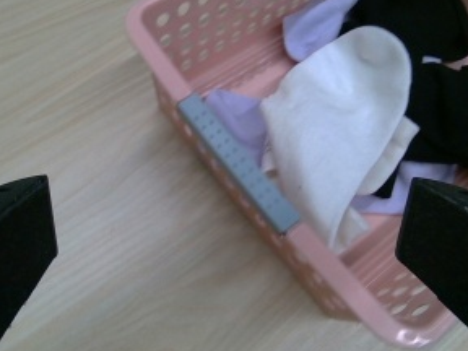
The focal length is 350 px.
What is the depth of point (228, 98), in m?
0.258
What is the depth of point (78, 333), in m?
0.210
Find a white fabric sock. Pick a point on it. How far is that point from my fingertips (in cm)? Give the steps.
Where the fingertips would meet: pixel (233, 194), depth ≈ 11.2 cm
White fabric sock: pixel (342, 130), depth ≈ 22.3 cm
Forward = object depth − fingertip depth = 22.3 − 11.2 = 11.1 cm
Right of the fingertips ≈ 7.9 cm
Down from the fingertips ≈ -3.9 cm
Straight-line distance = √(forward² + right² + down²) = √(11.1² + 7.9² + (-3.9)²) = 14.2 cm
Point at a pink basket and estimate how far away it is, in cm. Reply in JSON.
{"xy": [207, 38], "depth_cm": 24.5}
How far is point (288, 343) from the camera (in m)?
0.211
